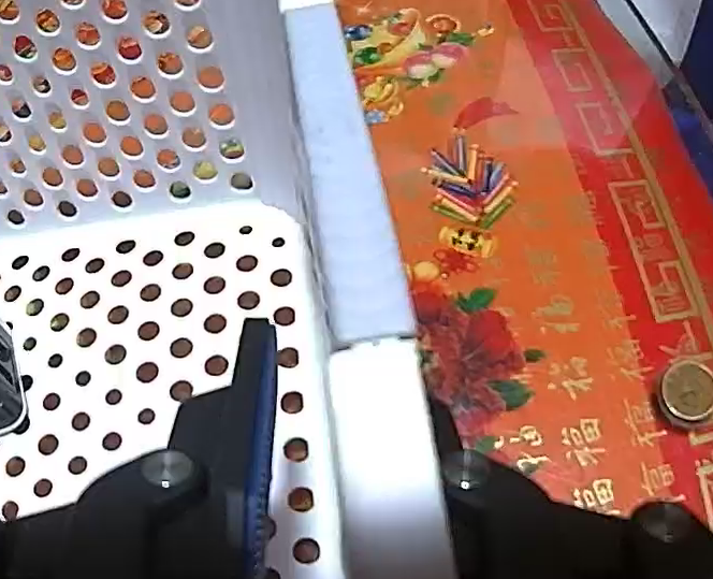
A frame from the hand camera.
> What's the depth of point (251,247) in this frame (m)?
0.221
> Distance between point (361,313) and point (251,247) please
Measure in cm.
14.4
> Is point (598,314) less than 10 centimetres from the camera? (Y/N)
N
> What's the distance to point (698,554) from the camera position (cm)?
7.2
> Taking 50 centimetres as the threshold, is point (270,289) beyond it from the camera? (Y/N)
N
